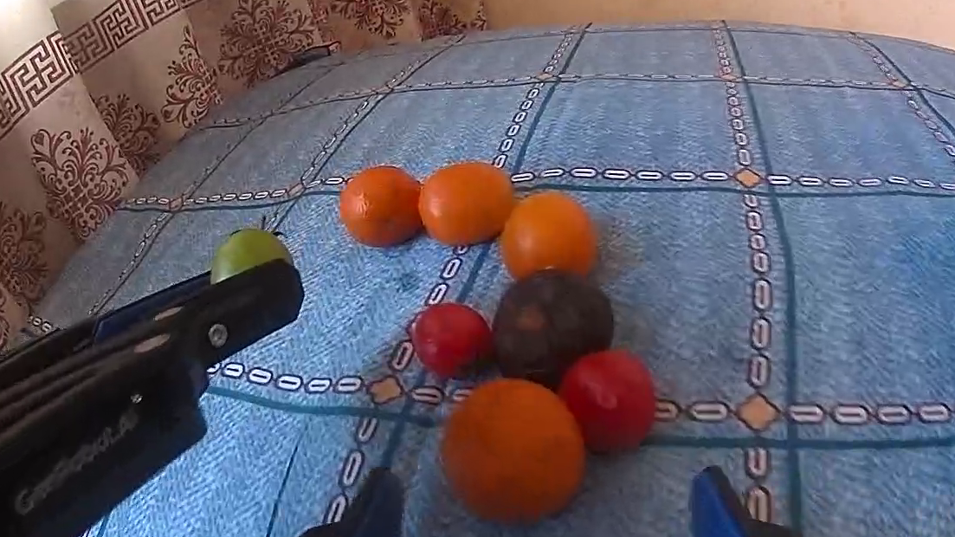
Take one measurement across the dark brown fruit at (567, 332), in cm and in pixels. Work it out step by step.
Real size: about 4.0 cm
Endpoints: (495, 312), (611, 345)
Apparent size = sqrt((611 - 495)^2 + (345 - 312)^2) = 121 px
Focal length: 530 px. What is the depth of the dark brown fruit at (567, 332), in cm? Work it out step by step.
Depth = focal length * real size / apparent size = 530 * 4.0 / 121 = 17.5 cm
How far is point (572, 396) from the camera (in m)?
0.148
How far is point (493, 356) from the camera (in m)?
0.176
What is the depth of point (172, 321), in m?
0.091
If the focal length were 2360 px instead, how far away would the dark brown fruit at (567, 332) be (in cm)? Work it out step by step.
Depth = focal length * real size / apparent size = 2360 * 4.0 / 121 = 78.0 cm
